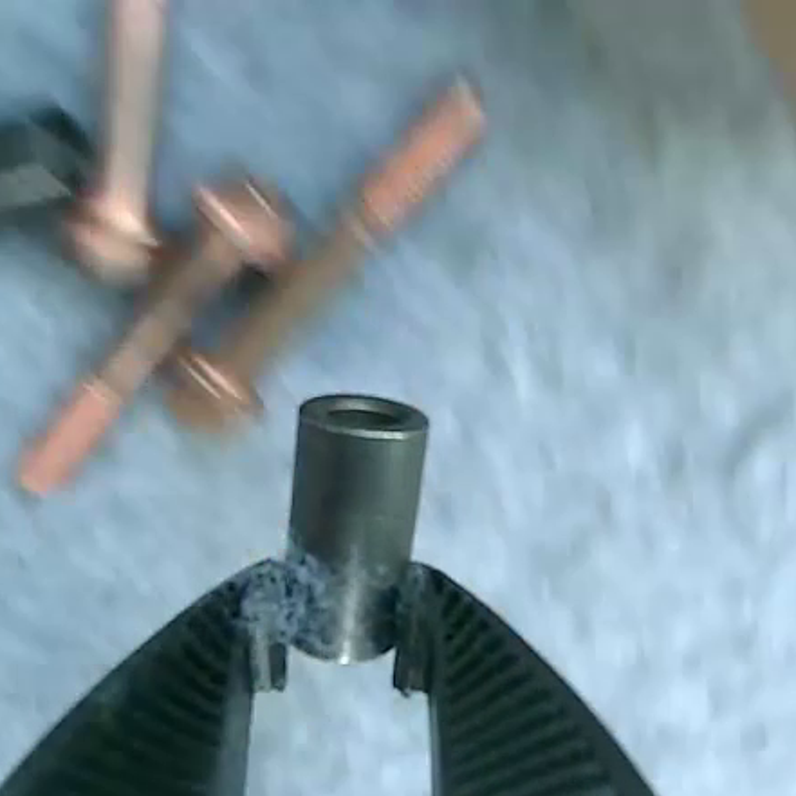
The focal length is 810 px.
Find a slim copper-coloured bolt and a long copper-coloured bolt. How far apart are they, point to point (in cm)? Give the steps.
Slim copper-coloured bolt: at (114, 239), depth ≈ 13.3 cm
Long copper-coloured bolt: at (213, 392), depth ≈ 14.1 cm
Offset across the image ≈ 2.8 cm
Depth offset = 14.1 - 13.3 = 0.8 cm
Straight-line distance = √(offset across the image² + depth offset²) = √(2.8² + 0.8²) = 2.9 cm
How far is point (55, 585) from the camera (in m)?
0.167
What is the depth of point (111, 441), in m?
0.157
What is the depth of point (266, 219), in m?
0.132
